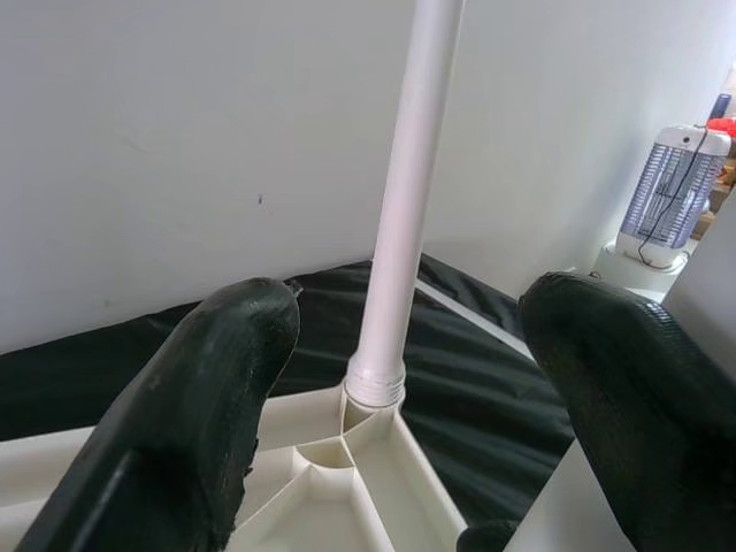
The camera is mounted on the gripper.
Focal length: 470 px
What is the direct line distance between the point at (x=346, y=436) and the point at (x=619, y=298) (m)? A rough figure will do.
~0.27 meters
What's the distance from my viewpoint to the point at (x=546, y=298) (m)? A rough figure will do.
~0.09 meters
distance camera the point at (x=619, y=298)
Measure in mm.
~78 millimeters
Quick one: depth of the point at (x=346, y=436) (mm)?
~316 millimeters
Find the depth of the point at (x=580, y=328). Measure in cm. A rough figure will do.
~8 centimeters
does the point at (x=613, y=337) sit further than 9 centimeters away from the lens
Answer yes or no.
no
